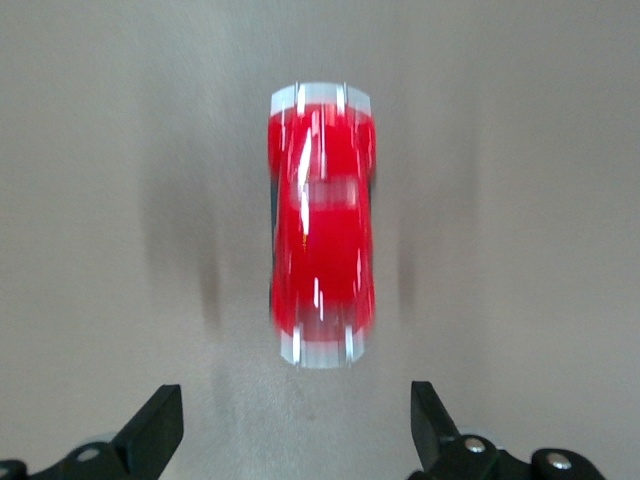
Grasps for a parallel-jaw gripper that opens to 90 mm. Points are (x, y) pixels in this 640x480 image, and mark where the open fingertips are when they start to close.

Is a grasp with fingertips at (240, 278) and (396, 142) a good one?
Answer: Yes

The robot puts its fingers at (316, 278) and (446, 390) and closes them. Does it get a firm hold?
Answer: No

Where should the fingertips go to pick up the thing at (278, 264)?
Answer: [[250, 222], [387, 222]]

